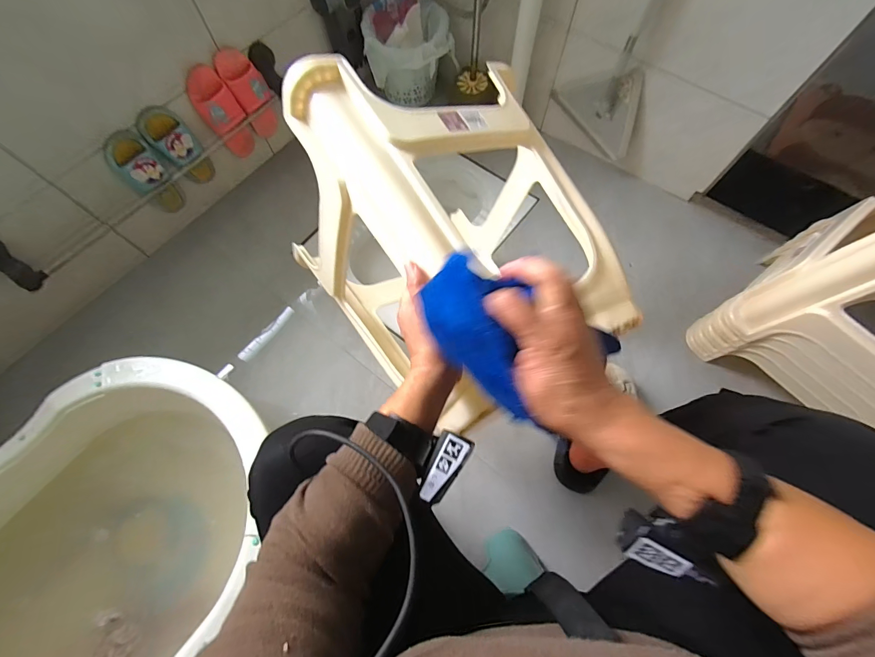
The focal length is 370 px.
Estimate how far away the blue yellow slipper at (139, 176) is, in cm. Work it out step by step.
Edges: (108, 137), (183, 207)
Actual size across the view ≈ 24.0 cm
Size in the image = sqrt((183 - 108)^2 + (207 - 137)^2) = 103 px
Depth = focal length * actual size / size in the image = 370 * 24.0 / 103 = 86.2 cm
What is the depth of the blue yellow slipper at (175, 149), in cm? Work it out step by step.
Edges: (143, 110), (212, 179)
Actual size across the view ≈ 23.6 cm
Size in the image = sqrt((212 - 143)^2 + (179 - 110)^2) = 98 px
Depth = focal length * actual size / size in the image = 370 * 23.6 / 98 = 89.1 cm
